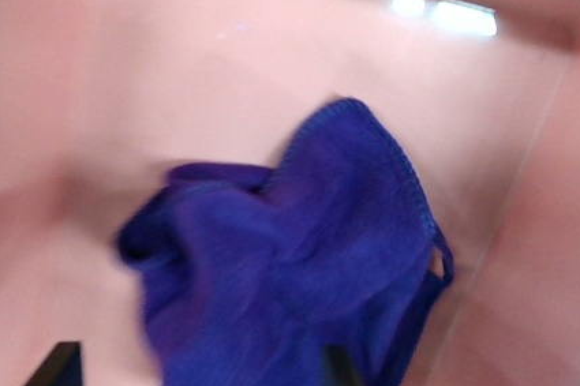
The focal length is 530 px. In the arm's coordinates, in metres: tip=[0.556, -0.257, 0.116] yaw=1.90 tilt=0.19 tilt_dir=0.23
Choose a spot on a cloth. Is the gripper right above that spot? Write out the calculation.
Cloth: at (266, 266)
Going straight down, the gripper lands at: (217, 264)
Gap right in the image ≈ 0.022 m
Gap up in the image ≈ -0.009 m
Image right, in the arm's axes = (cos(yaw), sin(yaw)) = (cos(1.90), sin(1.90)) = (-0.323, 0.946)
Image up, in the arm's axes = (-sin(yaw), cos(yaw)) = (-0.946, -0.323)
Move = gap right * image right + gap up * image up = 0.022 * (-0.323, 0.946) + (-0.009) * (-0.946, -0.323) = (0.001, 0.024) m
Target = tip + move = (0.556, -0.257) + (0.001, 0.024) = (0.557, -0.233) m
Length of the move = sqrt(0.001^2 + 0.024^2) = 0.024 m
Lined up (within 0.02 m)? 0.024 >= 0.02, so no
